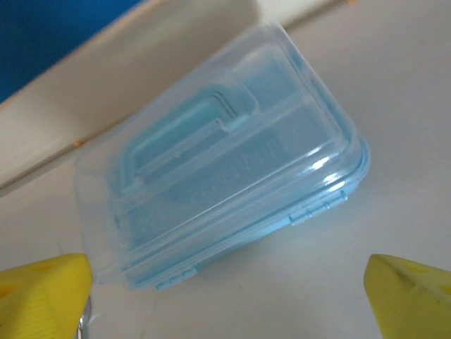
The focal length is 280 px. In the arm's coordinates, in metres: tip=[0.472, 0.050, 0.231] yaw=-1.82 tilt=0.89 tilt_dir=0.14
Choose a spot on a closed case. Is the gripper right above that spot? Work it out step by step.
Closed case: at (225, 170)
Going straight down, the gripper lands at: (317, 268)
Offset right in the picture ≈ -0.055 m
Offset up in the picture ≈ 0.080 m
Picture right, in the arm's axes = (cos(yaw), sin(yaw)) = (cos(-1.82), sin(-1.82)) = (-0.247, -0.969)
Picture up, in the arm's axes = (-sin(yaw), cos(yaw)) = (0.969, -0.247)
Move = offset right × picture right + offset up × picture up = -0.055 × (-0.247, -0.969) + 0.080 × (0.969, -0.247) = (0.091, 0.034) m
Goal = tip + move = (0.472, 0.050) + (0.091, 0.034) = (0.563, 0.084) m
Distance to move = √(0.091² + 0.034²) = 0.097 m
Lined up (within 0.02 m)? 0.097 ≥ 0.02, so no
